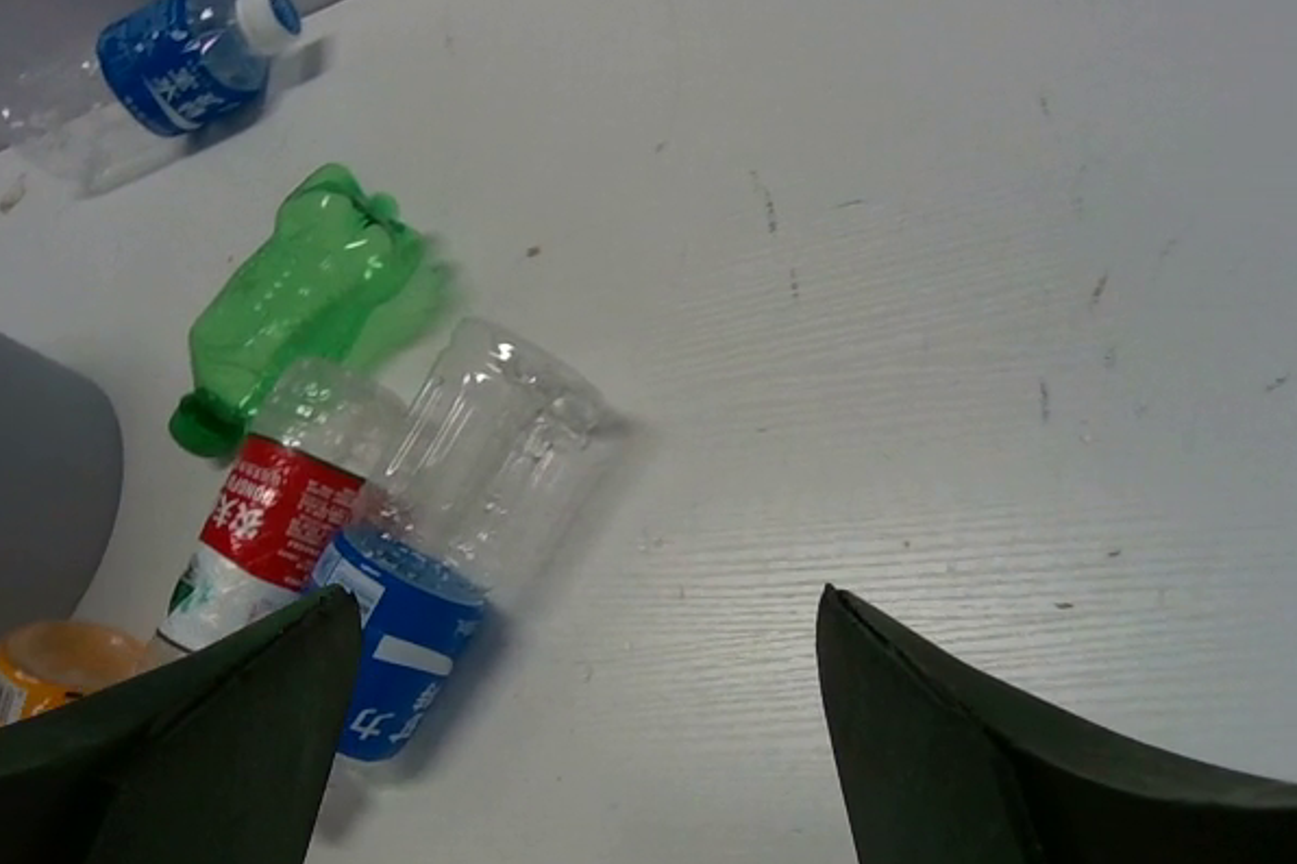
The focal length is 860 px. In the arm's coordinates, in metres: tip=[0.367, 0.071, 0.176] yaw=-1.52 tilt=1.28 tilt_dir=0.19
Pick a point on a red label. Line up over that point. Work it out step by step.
Red label: pixel (281, 505)
Spot straight below the gripper: (799, 718)
Error right in the image ~ -0.185 m
Error up in the image ~ 0.082 m
Image right, in the arm's axes = (cos(yaw), sin(yaw)) = (cos(-1.52), sin(-1.52)) = (0.051, -0.999)
Image up, in the arm's axes = (-sin(yaw), cos(yaw)) = (0.999, 0.051)
Move = error right * image right + error up * image up = -0.185 * (0.051, -0.999) + 0.082 * (0.999, 0.051) = (0.072, 0.189) m
Goal = tip + move = (0.367, 0.071) + (0.072, 0.189) = (0.439, 0.260) m
Distance to move = sqrt(0.072**2 + 0.189**2) = 0.202 m
Lined up before the move (within 0.02 m)? 0.202 >= 0.02, so no
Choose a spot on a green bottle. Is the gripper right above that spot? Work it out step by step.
Green bottle: pixel (340, 255)
Spot straight below the gripper: (799, 718)
Error right in the image ~ -0.176 m
Error up in the image ~ 0.198 m
Image right, in the arm's axes = (cos(yaw), sin(yaw)) = (cos(-1.52), sin(-1.52)) = (0.051, -0.999)
Image up, in the arm's axes = (-sin(yaw), cos(yaw)) = (0.999, 0.051)
Move = error right * image right + error up * image up = -0.176 * (0.051, -0.999) + 0.198 * (0.999, 0.051) = (0.189, 0.186) m
Goal = tip + move = (0.367, 0.071) + (0.189, 0.186) = (0.556, 0.257) m
Distance to move = sqrt(0.189**2 + 0.186**2) = 0.265 m
Lined up (within 0.02 m)? 0.265 >= 0.02, so no
